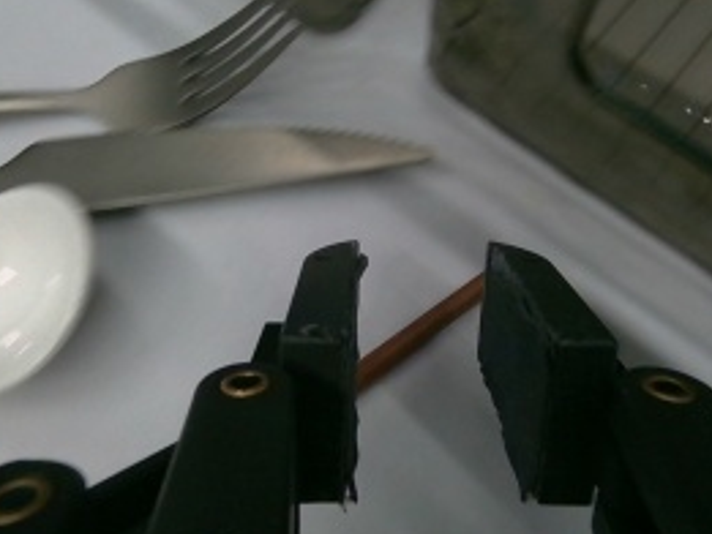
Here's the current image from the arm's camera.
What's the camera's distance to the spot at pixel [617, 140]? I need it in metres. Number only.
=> 0.11
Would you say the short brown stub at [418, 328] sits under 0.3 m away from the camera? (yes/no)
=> yes
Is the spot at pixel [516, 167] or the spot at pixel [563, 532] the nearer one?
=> spot at pixel [563, 532]
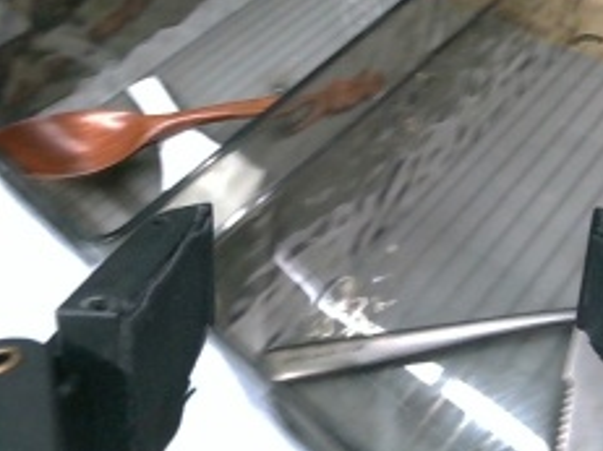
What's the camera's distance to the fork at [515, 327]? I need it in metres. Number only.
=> 0.21
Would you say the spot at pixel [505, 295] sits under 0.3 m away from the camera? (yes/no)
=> yes
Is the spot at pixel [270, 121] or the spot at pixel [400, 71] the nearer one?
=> spot at pixel [270, 121]
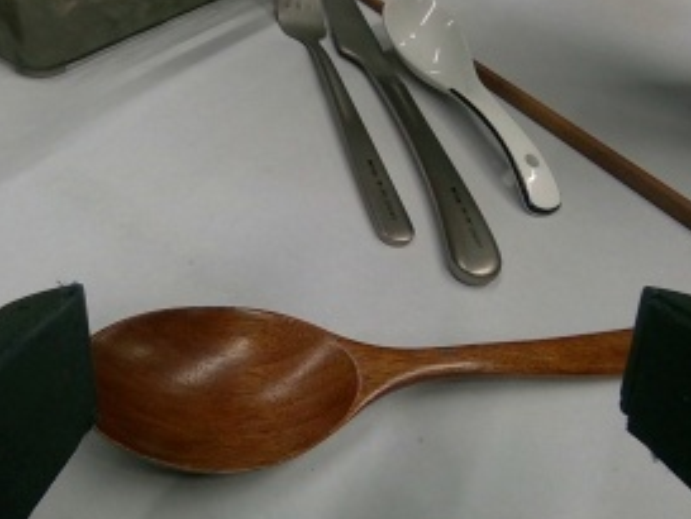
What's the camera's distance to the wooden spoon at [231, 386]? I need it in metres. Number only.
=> 0.12
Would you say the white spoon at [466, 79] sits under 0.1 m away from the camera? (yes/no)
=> no
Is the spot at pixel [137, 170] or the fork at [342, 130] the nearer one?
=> spot at pixel [137, 170]
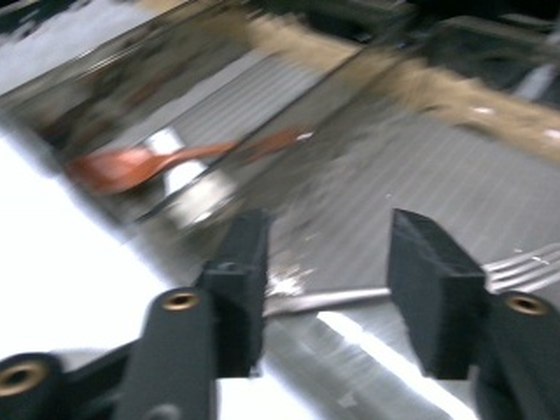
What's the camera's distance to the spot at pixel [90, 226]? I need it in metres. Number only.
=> 0.28
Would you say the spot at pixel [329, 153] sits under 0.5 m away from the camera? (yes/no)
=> yes
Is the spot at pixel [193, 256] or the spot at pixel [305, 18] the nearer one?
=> spot at pixel [193, 256]
